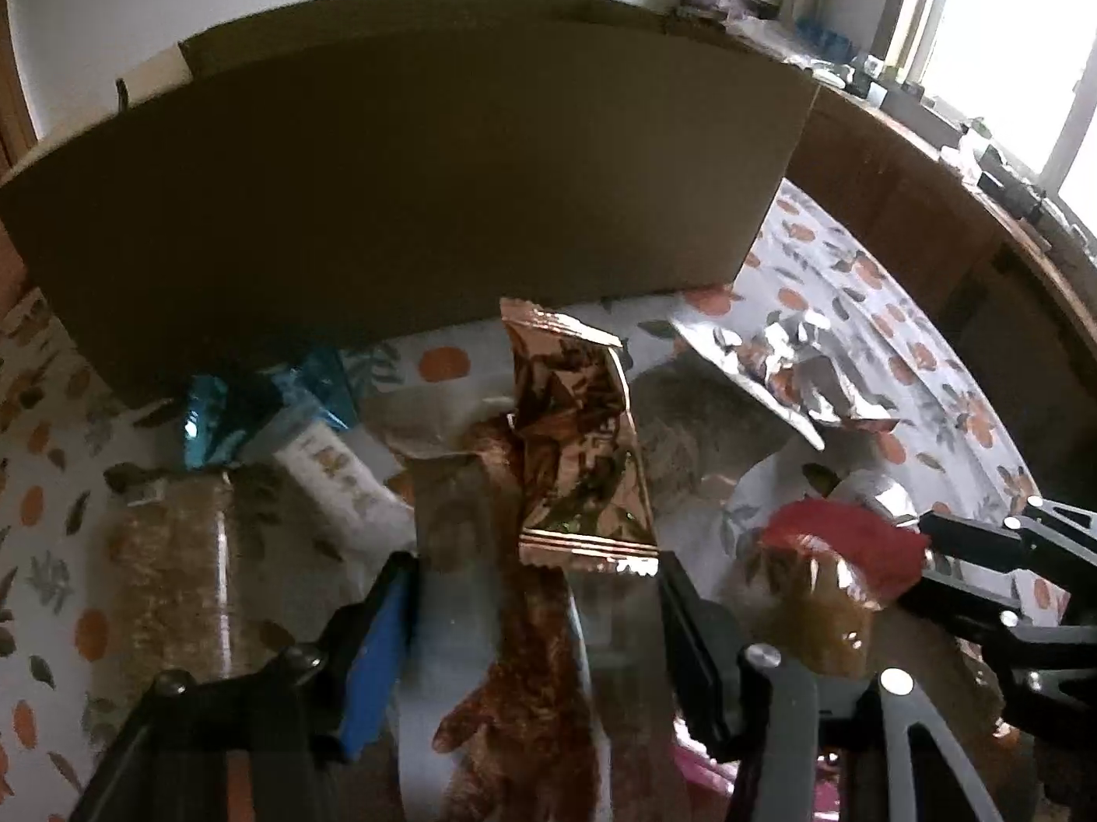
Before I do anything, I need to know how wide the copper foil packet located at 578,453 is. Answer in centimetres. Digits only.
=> 3
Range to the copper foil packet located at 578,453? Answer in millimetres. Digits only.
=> 110
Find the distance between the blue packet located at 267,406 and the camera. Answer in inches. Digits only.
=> 6
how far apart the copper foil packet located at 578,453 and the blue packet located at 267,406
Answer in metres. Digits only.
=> 0.12
